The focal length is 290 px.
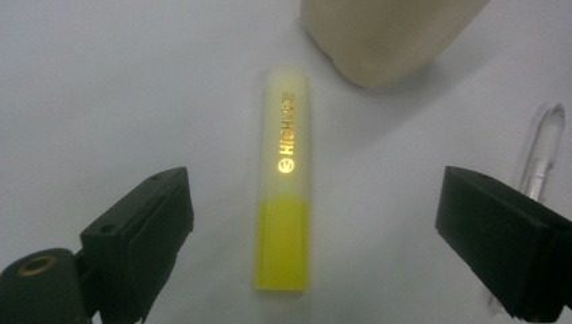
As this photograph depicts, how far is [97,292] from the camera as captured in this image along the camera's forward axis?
61 millimetres

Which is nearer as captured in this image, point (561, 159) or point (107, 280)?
point (107, 280)

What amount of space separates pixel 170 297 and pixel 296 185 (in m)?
0.08

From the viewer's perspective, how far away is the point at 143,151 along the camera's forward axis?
0.15 meters

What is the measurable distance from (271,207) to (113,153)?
87mm

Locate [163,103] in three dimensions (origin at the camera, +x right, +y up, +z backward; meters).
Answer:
(-0.069, 0.033, -0.164)

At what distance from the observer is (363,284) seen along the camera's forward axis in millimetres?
144

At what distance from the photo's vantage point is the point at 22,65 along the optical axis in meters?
0.16

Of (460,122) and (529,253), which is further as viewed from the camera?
(460,122)

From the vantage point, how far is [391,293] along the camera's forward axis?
144 mm

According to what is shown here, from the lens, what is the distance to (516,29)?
0.23m

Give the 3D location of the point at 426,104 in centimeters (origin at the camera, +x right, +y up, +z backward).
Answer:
(9.1, 3.7, -18.9)

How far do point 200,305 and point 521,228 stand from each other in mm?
123

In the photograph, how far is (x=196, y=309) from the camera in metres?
0.13

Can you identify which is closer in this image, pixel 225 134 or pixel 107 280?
pixel 107 280

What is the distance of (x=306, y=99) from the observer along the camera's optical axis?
16.6cm

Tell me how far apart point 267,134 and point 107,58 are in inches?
4.17
